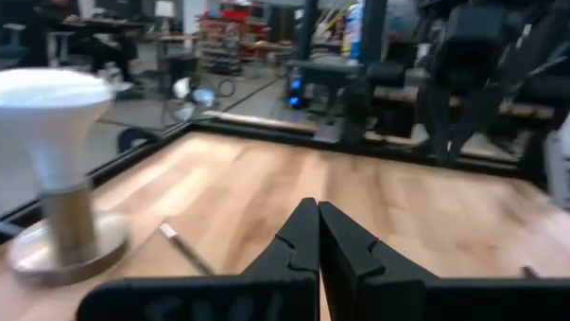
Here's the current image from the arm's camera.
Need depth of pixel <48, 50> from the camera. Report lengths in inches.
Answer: 140.4 inches.
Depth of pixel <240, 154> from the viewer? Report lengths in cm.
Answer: 59.1 centimeters.
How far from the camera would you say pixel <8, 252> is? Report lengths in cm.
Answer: 30.7 centimeters.
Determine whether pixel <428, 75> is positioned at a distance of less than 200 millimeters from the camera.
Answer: No.
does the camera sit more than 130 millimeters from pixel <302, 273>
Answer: No.
